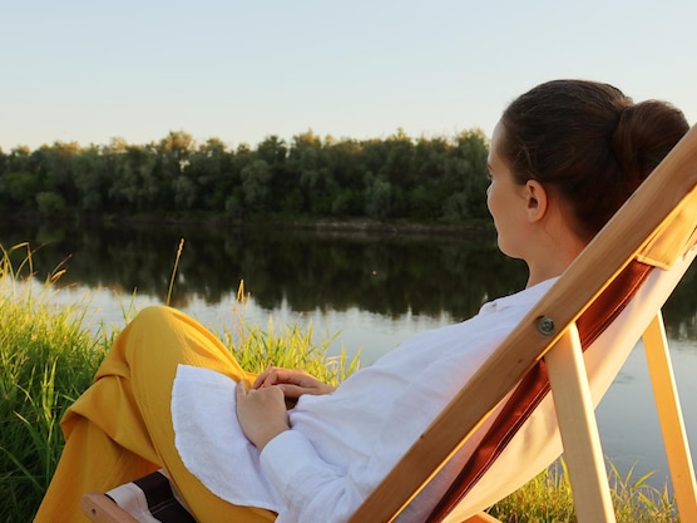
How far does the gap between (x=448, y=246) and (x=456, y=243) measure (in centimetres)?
117

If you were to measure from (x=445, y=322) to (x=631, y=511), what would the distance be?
10.2m

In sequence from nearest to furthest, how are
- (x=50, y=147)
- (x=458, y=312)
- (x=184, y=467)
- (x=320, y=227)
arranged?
(x=184, y=467) → (x=458, y=312) → (x=320, y=227) → (x=50, y=147)

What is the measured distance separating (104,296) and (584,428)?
12.6 m

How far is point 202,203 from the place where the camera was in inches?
1701

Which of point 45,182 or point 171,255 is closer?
point 171,255

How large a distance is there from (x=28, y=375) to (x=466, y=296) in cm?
1420

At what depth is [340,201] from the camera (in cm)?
3937

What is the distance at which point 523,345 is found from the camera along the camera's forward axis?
0.90 m

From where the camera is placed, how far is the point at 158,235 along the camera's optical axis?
111ft

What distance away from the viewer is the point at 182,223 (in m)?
42.2

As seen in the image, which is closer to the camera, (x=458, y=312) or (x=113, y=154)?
(x=458, y=312)

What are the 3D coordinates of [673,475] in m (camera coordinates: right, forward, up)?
(0.68, 1.52, -0.45)

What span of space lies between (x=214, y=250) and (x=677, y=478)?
25713 mm

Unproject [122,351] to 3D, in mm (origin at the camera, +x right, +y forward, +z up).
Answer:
(-575, 1807, -229)

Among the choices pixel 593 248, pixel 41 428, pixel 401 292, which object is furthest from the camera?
pixel 401 292

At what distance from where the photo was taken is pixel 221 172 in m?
43.2

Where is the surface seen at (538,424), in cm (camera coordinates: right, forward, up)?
(33, 125, -28)

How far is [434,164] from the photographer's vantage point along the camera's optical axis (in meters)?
39.4

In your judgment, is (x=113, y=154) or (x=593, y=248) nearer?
(x=593, y=248)

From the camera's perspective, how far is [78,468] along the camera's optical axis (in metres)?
1.76

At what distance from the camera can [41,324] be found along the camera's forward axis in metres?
3.73

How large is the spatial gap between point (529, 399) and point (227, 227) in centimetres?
4017
